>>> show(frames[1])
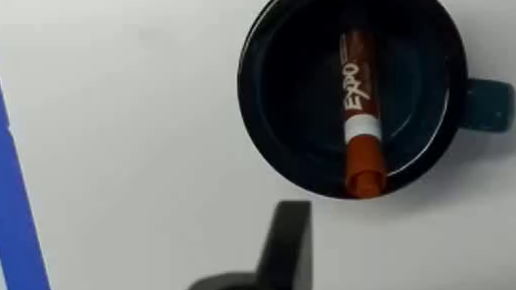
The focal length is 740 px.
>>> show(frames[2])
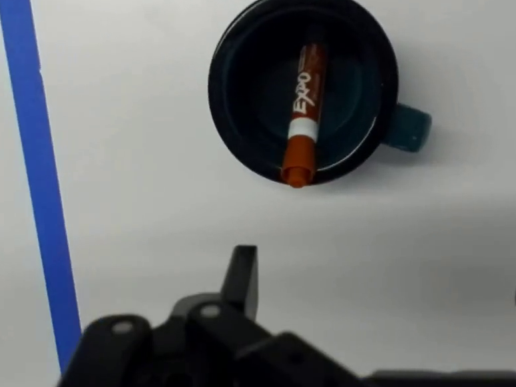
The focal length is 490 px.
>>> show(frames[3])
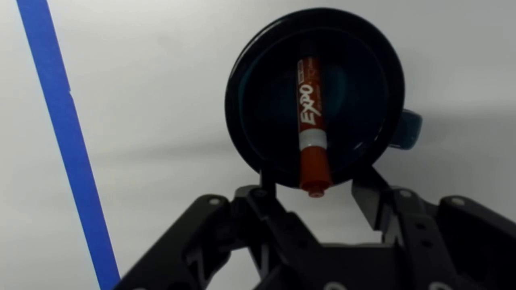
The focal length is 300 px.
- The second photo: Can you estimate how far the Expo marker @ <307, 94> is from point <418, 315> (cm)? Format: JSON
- {"estimate_cm": 21.3}
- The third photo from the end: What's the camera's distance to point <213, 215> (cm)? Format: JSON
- {"estimate_cm": 42.8}
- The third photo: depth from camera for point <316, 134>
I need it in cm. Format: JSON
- {"estimate_cm": 17.8}
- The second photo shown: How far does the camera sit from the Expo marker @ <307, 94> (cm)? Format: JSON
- {"estimate_cm": 28.4}
